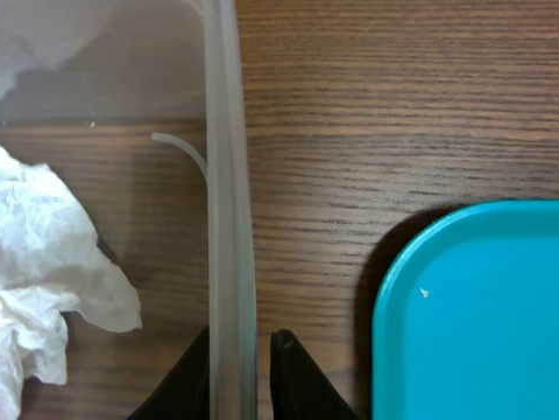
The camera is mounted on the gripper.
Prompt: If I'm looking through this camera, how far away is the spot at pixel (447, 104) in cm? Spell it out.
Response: Sixteen centimetres

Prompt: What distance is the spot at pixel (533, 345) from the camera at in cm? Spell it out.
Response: Sixteen centimetres

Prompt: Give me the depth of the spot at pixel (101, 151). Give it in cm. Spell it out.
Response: Seventeen centimetres

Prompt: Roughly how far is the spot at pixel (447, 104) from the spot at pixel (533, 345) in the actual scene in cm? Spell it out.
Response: Ten centimetres

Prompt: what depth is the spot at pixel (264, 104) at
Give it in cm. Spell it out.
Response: Seventeen centimetres

